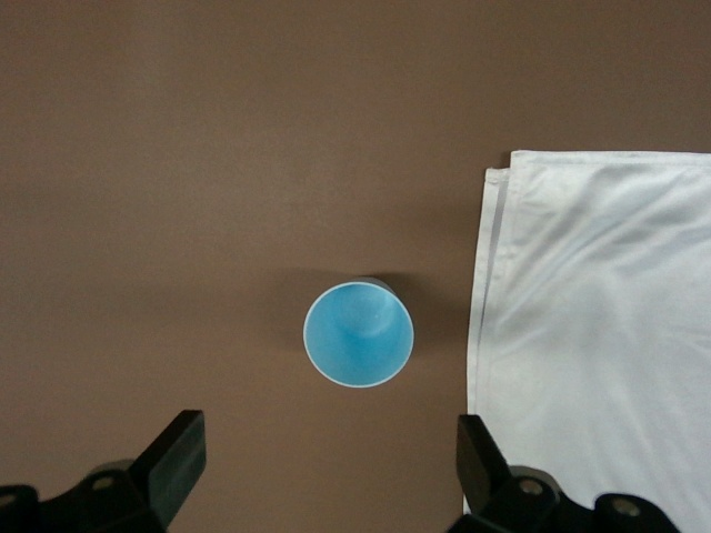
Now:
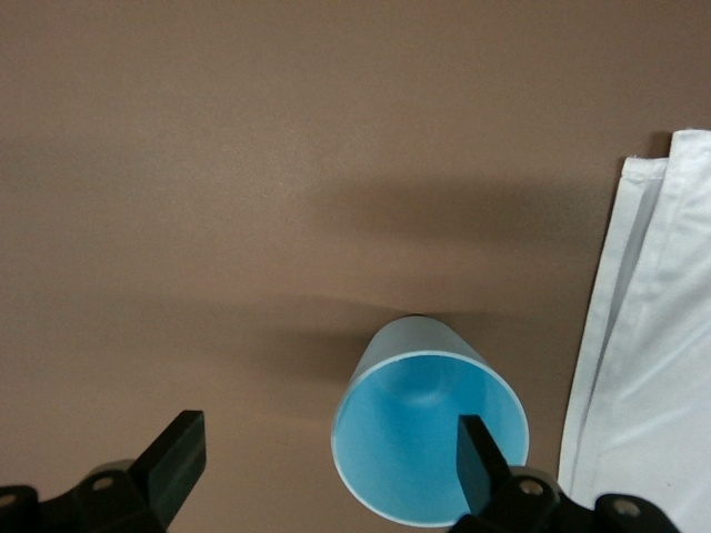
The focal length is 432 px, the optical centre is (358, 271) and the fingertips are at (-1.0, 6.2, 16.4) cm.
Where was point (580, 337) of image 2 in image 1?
[471, 285]
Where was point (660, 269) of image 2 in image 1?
[514, 237]
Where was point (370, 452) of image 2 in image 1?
[331, 354]
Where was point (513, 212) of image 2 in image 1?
[421, 206]
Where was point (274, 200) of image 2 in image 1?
[269, 207]
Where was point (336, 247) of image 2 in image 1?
[310, 234]
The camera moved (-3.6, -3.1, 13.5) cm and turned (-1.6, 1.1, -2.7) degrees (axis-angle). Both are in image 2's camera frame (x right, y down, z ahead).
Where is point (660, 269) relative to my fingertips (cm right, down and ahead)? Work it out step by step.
In image 1: (514, 237)
Lens distortion: small
Without the rotation = (514, 237) rotated by (1.6, -1.1, 2.7) degrees = (507, 232)
Disparity in x = 507 - 660 = -153 px
Pixels from centre = 507 - 358 = 149 px
Depth = (focal length * move right - pixels from centre * move ahead) / disparity = (432 * (-3.6) - 149 * 13.5) / (-153) = (-1555.2 - 2011.5) / (-153) = -3566.7 / (-153) = 23.3 cm
Right of the camera ~ 16.5 cm
Down from the camera ~ -0.1 cm
From the fingertips = (right, down, depth) - fingertips = (16.5, -0.1, 23.3) - (-1.0, 6.2, 16.4) = (17.5, -6.3, 6.9) cm
Is that point where the fingertips would close? no
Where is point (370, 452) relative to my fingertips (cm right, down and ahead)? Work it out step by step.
In image 1: (331, 354)
Lens distortion: small
Without the rotation = (331, 354) rotated by (1.6, -1.1, 2.7) degrees = (319, 340)
Disparity in y = 340 - 452 = -112 px
Pixels from centre = 340 - 271 = 69 px
Depth = (focal length * move down - pixels from centre * move ahead) / disparity = (432 * (-3.1) - 69 * 13.5) / (-112) = (-1339.2 - 931.5) / (-112) = -2270.7 / (-112) = 20.3 cm
Right of the camera = (x - centre x) * depth / focal length = (370 - 358) * 20.3 / 432 = 0.6 cm
Down from the camera = (y - centre y) * depth / focal length = (452 - 271) * 20.3 / 432 = 8.5 cm
From the fingertips = (right, down, depth) - fingertips = (0.6, 8.5, 20.3) - (-1.0, 6.2, 16.4) = (1.6, 2.3, 3.9) cm
Is that point where the fingertips would close? no
